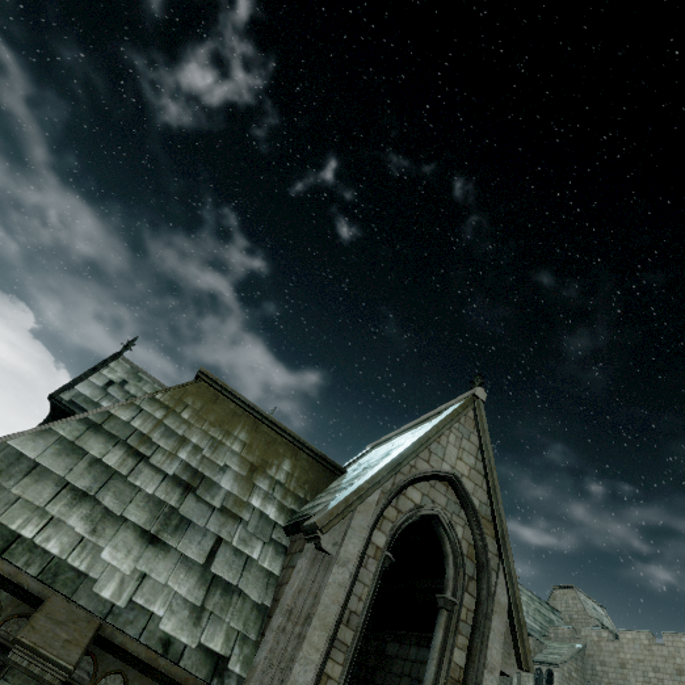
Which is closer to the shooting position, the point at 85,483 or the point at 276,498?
the point at 85,483

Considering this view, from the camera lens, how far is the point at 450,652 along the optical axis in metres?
8.05

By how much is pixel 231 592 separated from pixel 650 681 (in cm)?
3786

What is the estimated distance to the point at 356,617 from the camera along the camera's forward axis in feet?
24.5

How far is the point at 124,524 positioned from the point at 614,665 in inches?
1622

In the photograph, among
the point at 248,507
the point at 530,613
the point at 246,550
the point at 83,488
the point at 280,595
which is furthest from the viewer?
the point at 530,613

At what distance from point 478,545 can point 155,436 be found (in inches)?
309

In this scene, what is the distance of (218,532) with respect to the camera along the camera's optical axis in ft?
28.4

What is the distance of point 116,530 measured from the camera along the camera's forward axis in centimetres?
738

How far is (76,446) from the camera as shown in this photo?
8.08m

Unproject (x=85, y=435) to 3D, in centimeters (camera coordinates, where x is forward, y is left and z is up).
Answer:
(839, 539, -203)

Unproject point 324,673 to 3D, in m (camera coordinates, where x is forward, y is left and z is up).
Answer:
(6.77, 0.31, -5.64)

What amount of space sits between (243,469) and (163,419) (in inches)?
92.3

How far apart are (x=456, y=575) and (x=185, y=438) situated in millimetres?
6904

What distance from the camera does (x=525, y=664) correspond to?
27.6 ft

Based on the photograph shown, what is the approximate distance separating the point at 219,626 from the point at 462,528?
5581 millimetres

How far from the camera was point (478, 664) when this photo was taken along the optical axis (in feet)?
26.4

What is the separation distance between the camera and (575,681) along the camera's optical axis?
107 ft

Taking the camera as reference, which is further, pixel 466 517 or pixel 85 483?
pixel 466 517

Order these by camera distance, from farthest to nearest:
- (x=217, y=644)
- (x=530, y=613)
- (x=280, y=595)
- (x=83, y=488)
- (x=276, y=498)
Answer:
(x=530, y=613) > (x=276, y=498) > (x=280, y=595) > (x=83, y=488) > (x=217, y=644)

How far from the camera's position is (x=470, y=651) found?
8.21 metres

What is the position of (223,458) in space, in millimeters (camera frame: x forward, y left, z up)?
(10251, 3005, -3037)

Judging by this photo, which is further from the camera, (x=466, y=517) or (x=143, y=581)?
(x=466, y=517)
